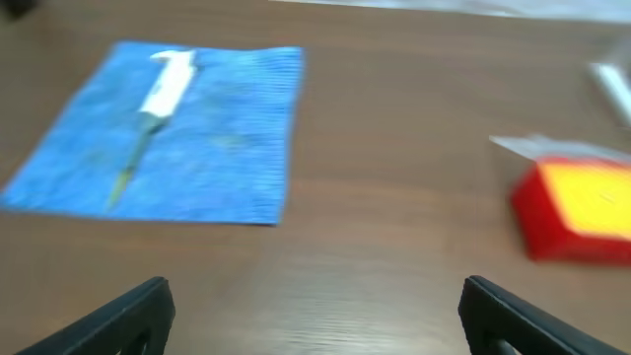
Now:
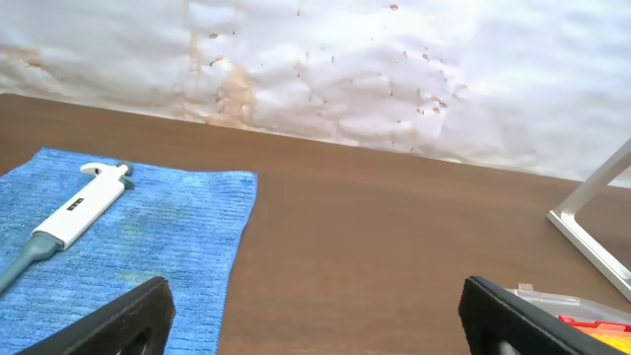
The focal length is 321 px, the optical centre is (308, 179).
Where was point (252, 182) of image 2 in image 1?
[298, 57]
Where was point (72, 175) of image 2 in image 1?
[148, 63]
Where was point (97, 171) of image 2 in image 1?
[162, 59]
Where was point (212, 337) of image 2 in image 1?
[281, 177]
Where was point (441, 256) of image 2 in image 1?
[466, 114]
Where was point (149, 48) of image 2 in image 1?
out of view
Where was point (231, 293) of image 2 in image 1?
[290, 148]
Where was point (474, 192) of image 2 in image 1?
[515, 50]
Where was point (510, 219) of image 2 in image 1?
[546, 75]
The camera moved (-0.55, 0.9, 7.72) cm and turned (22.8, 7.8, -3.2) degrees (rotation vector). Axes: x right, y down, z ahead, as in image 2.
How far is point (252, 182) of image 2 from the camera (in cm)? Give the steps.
Match in image 1: (298, 57)
Lens distortion: small
Without the rotation = (298, 57) rotated by (-22.8, -7.8, 3.2) degrees = (258, 188)
Parallax in x = 258 - 252 = 6 px, too small to triangulate
Depth: about 43.3 cm
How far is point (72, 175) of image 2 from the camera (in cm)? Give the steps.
Match in image 1: (148, 63)
Lens distortion: small
Without the rotation = (148, 63) rotated by (-22.8, -7.8, 3.2) degrees = (106, 182)
Parallax in x = 106 - 72 = 34 px
Pixels from centre = 106 - 308 = -202 px
Depth = (focal length * move right - pixels from centre * move ahead) / parallax = (321 * (-0.55) - (-202) * 7.72) / 34 = (-176.55 - (-1559.44)) / 34 = 1382.89 / 34 = 40.7 cm
